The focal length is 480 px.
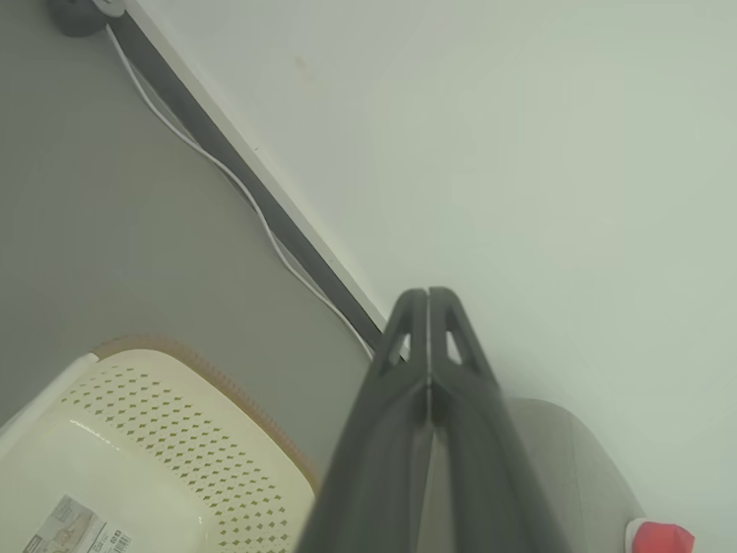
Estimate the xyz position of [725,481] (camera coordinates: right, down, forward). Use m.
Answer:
(0.751, 0.437, 0.903)

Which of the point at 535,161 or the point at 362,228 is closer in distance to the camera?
the point at 535,161

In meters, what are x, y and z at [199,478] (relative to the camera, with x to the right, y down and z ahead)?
(-0.176, 0.215, 0.537)

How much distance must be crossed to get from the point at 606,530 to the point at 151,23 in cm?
90.2

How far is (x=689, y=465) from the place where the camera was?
0.906 m

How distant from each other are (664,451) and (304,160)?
2.937 feet

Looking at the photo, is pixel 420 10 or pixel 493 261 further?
pixel 493 261

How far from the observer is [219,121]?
0.735 meters

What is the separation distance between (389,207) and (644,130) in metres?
0.378

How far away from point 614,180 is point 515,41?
232 millimetres

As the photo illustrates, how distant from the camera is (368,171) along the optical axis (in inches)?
28.53

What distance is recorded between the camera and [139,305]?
598mm

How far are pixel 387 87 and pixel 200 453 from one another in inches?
19.42

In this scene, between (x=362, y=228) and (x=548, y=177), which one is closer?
(x=548, y=177)

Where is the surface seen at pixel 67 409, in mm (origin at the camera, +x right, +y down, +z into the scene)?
(-274, 122, 476)

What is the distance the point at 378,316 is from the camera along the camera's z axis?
2.821 feet

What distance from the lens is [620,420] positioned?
0.886 m

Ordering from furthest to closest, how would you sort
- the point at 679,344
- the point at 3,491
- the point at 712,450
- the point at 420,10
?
the point at 712,450, the point at 679,344, the point at 420,10, the point at 3,491

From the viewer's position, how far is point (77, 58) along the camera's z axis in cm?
64.7

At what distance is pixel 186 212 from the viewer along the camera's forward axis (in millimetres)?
700

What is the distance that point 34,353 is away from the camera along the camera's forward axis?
0.494 m

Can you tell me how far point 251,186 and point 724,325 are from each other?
2.601 feet

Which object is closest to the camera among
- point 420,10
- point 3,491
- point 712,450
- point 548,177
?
point 3,491
